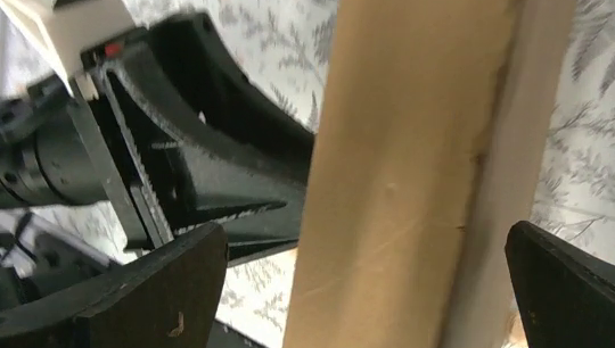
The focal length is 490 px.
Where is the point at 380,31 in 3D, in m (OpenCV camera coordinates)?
(0.020, -0.038, 0.131)

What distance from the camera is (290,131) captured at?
0.819 feet

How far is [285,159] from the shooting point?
255 mm

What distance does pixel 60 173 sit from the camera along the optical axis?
0.233 metres

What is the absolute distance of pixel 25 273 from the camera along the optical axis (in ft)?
2.091

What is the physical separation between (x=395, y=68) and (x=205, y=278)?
0.075 m

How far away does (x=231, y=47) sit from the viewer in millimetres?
442

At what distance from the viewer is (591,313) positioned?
8.7 centimetres

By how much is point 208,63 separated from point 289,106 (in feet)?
0.572

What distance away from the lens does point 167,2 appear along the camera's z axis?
1.580 ft

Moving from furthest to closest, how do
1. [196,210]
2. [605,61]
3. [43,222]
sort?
[43,222] > [605,61] > [196,210]

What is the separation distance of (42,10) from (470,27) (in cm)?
15.8

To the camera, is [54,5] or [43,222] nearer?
[54,5]

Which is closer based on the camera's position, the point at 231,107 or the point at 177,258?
the point at 177,258

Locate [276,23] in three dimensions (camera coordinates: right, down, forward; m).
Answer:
(-0.025, -0.125, 0.412)

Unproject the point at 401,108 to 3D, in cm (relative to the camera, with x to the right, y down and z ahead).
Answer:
(2.5, -1.8, 13.0)

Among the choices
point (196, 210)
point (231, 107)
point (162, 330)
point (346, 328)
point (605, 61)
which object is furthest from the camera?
point (605, 61)

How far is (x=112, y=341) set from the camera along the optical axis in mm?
88

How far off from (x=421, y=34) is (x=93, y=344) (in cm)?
10.0

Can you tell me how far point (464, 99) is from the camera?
0.122 meters

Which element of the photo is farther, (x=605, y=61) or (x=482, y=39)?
(x=605, y=61)

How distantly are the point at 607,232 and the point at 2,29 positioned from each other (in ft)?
2.311
